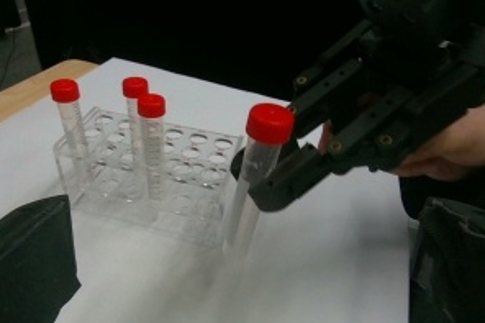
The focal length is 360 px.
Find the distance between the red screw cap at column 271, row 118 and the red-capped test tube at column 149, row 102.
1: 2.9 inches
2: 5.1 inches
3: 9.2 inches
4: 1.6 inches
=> 2
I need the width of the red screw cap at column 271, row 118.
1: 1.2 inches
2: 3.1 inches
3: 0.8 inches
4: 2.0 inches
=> 3
